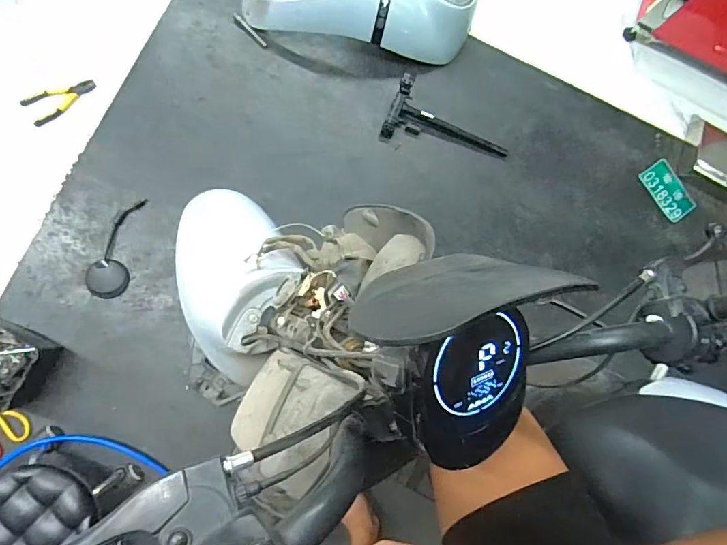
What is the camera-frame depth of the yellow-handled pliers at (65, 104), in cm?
128.4
